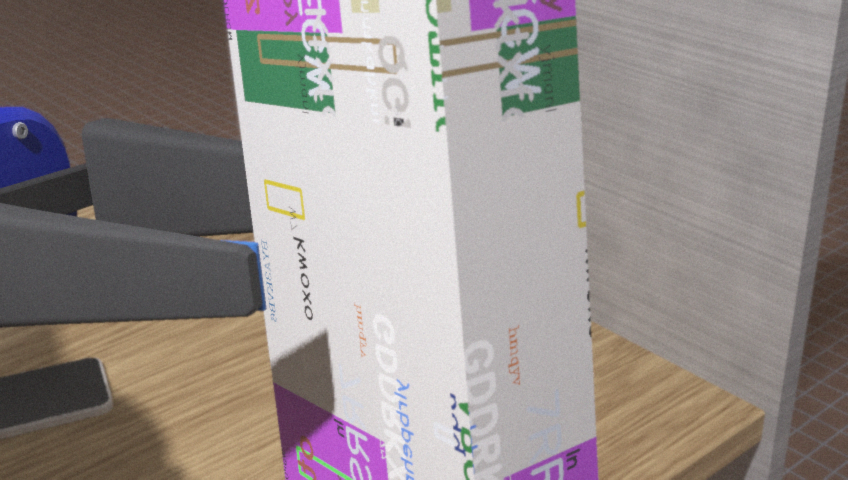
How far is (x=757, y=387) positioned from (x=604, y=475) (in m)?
0.140

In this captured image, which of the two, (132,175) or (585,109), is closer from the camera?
(132,175)

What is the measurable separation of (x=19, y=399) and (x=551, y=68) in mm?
688

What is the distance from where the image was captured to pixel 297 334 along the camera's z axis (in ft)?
0.923

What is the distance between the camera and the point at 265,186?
277 mm

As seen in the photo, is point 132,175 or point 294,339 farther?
point 132,175

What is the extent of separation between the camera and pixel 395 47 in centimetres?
21.9

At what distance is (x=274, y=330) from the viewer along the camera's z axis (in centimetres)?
29.1

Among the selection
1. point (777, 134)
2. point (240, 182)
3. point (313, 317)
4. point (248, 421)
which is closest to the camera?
point (313, 317)

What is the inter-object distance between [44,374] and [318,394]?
624 mm

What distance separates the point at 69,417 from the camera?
79.9 cm

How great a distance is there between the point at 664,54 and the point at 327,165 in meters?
0.556

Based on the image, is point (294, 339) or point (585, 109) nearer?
point (294, 339)

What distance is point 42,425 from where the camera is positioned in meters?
0.794

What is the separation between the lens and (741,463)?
0.831 metres

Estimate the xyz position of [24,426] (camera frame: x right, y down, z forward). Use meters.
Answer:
(-0.281, 0.131, 0.789)

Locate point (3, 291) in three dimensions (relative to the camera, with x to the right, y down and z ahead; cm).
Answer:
(-9.9, 1.2, 26.4)

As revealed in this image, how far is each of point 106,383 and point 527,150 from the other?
2.200ft

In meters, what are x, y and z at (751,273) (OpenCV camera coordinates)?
(0.224, 0.023, 0.766)

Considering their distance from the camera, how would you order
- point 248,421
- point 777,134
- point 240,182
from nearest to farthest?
point 240,182 < point 777,134 < point 248,421

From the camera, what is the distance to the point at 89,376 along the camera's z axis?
0.839 m

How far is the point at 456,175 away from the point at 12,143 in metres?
0.178

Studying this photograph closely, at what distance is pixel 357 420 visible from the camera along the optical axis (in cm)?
26.6
